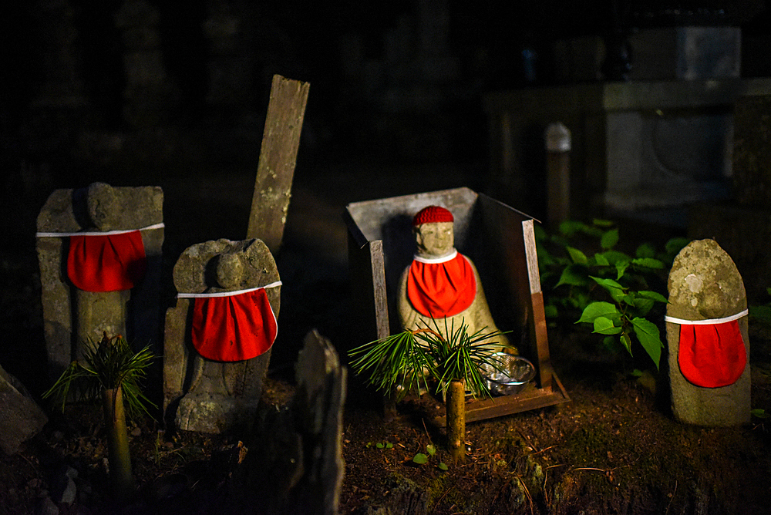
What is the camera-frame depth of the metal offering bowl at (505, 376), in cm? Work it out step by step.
Edges: (482, 372), (535, 372)
Real span parallel to the image plane ~ 24.8 cm
Apparent span = 535 - 482 = 53 px
Focal length ~ 670 px
Depth = focal length * real span / apparent span = 670 * 24.8 / 53 = 313.5 cm
